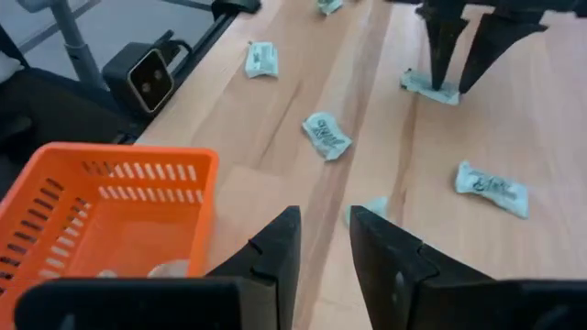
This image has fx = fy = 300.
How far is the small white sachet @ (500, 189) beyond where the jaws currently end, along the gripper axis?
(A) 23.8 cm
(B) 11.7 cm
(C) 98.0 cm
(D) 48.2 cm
B
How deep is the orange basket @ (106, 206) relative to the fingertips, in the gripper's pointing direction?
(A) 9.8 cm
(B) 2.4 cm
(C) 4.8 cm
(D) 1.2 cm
A
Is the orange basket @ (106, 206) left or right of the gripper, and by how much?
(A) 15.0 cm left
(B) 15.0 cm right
A
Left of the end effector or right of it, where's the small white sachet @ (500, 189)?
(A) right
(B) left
A
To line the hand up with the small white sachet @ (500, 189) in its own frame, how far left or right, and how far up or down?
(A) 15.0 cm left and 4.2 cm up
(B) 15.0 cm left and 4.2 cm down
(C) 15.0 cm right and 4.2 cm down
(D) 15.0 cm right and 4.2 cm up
C
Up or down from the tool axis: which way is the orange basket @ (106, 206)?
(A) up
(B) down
B
